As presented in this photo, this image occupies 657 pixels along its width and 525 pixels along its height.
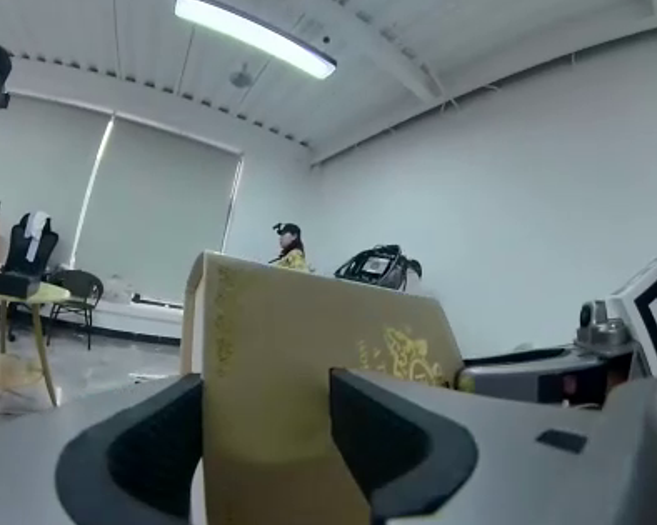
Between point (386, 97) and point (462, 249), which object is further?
point (386, 97)

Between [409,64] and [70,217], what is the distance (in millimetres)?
3665

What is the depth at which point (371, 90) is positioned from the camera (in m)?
2.14

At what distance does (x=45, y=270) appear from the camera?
5.028 feet

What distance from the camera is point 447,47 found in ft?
4.93

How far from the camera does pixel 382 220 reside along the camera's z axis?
8.059 ft

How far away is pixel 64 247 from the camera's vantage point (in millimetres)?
1802

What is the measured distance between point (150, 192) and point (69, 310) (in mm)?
1622

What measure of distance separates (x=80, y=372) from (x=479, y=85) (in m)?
3.71

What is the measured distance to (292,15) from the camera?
1335mm

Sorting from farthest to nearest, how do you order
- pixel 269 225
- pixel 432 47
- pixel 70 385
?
pixel 269 225
pixel 432 47
pixel 70 385

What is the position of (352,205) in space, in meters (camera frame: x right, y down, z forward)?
(0.282, -0.632, 2.825)

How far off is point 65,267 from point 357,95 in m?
3.63

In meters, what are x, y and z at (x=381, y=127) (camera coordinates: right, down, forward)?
(0.578, -1.353, 2.400)

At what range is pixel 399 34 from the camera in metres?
1.46

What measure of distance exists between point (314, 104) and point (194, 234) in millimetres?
2066

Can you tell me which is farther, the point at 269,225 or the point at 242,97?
the point at 269,225

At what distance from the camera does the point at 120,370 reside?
1.50 meters

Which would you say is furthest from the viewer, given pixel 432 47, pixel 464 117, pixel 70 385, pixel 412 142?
pixel 412 142

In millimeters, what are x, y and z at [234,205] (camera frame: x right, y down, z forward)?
(-1161, -713, 2932)

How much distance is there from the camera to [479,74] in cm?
156.0

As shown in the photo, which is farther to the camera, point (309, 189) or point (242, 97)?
point (309, 189)

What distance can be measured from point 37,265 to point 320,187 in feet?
11.36
